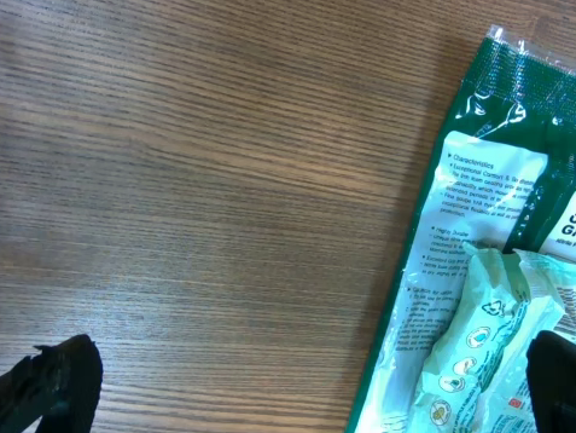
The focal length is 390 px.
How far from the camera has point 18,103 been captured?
0.167 m

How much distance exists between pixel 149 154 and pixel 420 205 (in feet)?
0.409

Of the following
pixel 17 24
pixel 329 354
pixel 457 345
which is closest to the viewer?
pixel 17 24

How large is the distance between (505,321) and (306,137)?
0.123 metres

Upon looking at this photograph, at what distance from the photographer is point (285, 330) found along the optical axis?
0.685ft

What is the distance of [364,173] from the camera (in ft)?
0.601

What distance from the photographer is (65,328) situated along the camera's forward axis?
20.1cm

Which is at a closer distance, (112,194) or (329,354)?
(112,194)

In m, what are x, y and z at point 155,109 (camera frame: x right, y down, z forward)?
(-0.055, -0.045, 0.170)

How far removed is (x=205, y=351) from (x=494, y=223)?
16.1cm

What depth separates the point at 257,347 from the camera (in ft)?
0.693

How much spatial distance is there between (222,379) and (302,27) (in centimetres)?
18.0

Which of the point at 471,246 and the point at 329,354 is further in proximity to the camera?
the point at 329,354

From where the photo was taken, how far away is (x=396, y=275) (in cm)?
20.1

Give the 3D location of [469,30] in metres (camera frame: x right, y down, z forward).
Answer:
(0.080, -0.082, 0.165)

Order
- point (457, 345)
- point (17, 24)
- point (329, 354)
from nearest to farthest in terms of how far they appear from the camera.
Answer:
point (17, 24), point (457, 345), point (329, 354)

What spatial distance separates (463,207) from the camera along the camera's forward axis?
180mm

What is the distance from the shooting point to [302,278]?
0.653 feet

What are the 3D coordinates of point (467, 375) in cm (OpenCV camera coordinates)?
(8.9, 7.8, 18.5)

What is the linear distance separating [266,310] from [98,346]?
12.4cm

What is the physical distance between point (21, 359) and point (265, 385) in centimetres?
12.2

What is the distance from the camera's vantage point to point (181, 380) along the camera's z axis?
0.706ft
